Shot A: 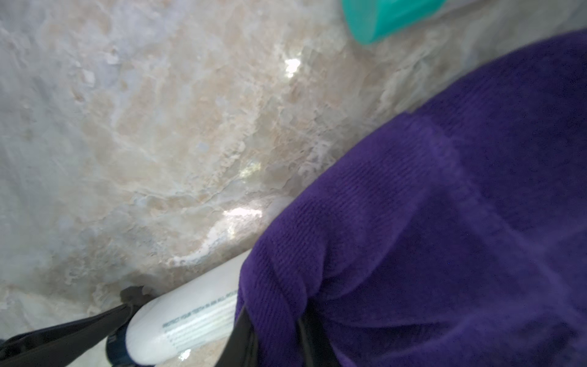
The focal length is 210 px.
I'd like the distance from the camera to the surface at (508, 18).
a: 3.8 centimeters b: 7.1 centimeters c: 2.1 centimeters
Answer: b
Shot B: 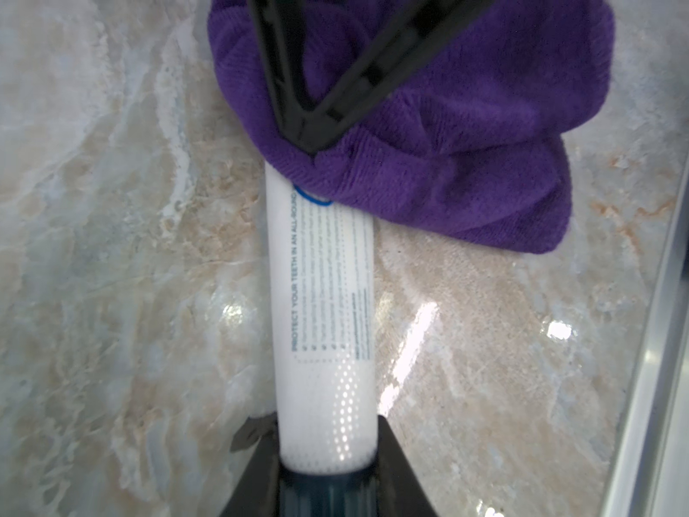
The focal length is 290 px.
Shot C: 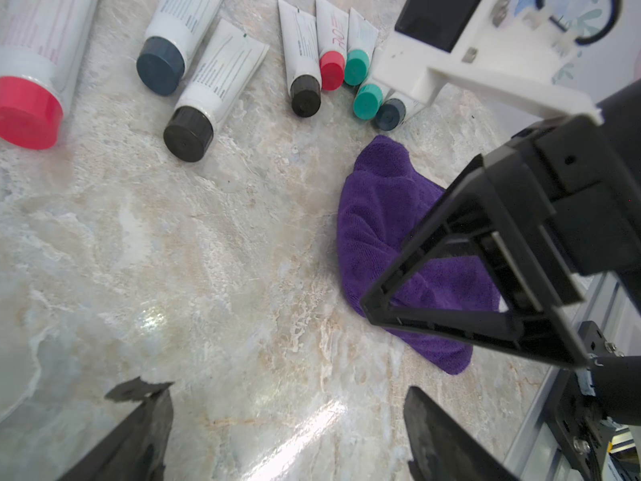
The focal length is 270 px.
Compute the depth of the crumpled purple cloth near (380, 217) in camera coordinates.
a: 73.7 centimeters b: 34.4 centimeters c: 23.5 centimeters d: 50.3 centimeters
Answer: c
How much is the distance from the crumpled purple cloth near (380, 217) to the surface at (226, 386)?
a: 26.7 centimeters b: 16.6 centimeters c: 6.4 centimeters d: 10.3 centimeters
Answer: b
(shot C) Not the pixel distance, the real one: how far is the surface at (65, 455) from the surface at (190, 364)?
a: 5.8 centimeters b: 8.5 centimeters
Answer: a
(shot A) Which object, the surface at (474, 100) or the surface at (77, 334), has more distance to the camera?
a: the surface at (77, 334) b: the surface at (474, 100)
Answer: a
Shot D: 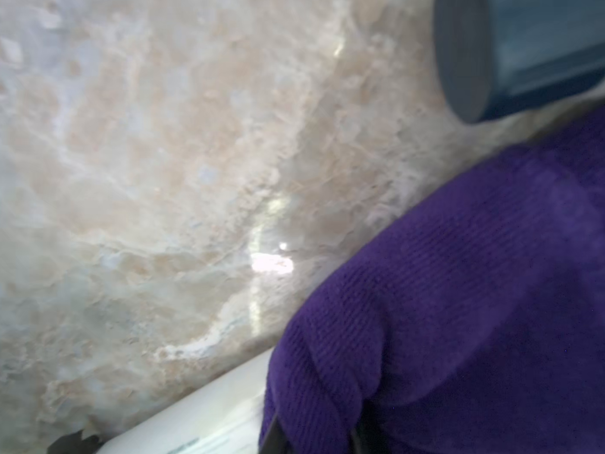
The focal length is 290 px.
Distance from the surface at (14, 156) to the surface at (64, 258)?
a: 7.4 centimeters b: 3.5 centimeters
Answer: b
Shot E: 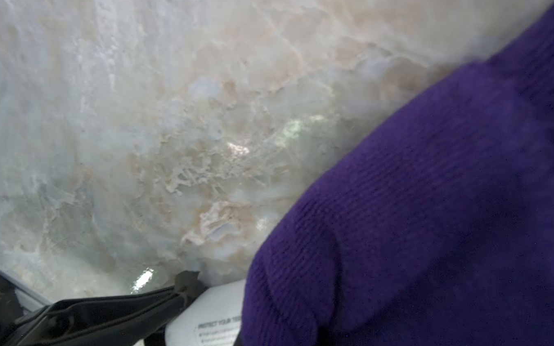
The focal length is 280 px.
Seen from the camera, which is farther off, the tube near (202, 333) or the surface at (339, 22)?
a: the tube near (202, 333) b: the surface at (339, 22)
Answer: a
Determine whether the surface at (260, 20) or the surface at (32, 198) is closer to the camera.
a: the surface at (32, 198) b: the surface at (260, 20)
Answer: b
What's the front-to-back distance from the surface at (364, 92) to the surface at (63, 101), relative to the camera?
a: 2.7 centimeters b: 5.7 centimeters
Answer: b
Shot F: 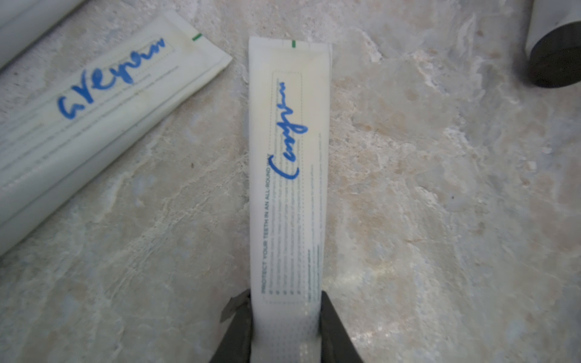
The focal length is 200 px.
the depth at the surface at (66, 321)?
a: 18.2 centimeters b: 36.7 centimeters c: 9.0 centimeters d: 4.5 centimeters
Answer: c
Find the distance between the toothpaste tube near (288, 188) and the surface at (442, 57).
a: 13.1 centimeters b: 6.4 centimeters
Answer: a
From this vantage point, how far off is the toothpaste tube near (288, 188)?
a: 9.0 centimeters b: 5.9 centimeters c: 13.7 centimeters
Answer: a
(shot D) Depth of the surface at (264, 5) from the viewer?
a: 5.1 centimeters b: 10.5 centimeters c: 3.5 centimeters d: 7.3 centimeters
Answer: d
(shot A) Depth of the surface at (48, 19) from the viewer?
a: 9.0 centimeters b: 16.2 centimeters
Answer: a
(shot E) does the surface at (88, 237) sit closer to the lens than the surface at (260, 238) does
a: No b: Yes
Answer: a
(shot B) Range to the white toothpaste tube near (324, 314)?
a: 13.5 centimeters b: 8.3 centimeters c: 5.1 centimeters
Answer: b
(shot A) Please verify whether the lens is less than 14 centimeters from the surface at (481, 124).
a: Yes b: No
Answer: a
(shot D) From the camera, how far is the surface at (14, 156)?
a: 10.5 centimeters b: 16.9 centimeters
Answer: a
